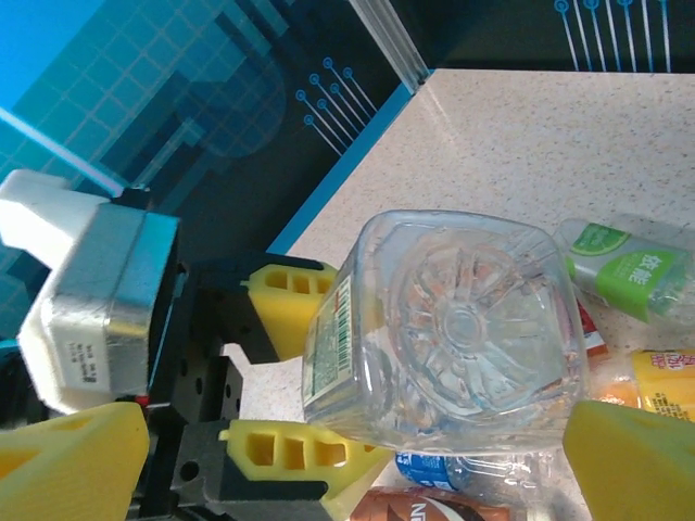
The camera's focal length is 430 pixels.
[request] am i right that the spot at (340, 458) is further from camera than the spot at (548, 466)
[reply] Nope
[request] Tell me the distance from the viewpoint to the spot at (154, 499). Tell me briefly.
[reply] 5.5 inches from the camera.
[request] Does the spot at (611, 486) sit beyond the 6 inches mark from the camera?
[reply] Nope
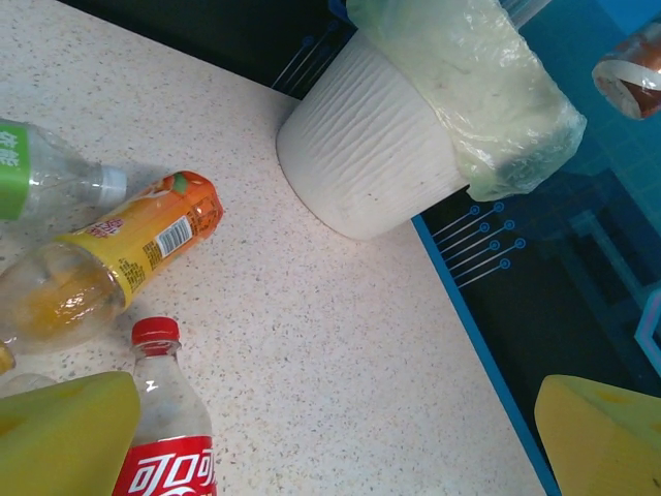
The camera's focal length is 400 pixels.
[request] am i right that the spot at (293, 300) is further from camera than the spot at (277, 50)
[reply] Nope
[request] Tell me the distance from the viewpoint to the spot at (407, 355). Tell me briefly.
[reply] 20.3 inches from the camera.
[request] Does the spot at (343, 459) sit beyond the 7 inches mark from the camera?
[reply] Yep
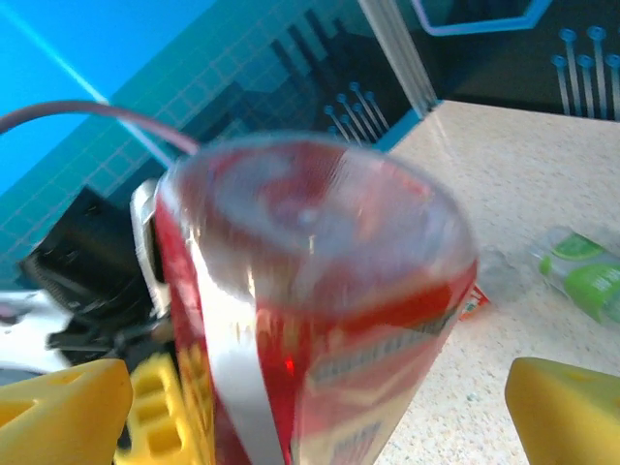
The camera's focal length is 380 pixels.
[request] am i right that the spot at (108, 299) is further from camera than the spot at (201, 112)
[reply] Nope
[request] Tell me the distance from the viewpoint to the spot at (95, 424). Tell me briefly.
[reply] 3.1 inches from the camera.
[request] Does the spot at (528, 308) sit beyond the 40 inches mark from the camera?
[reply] Nope
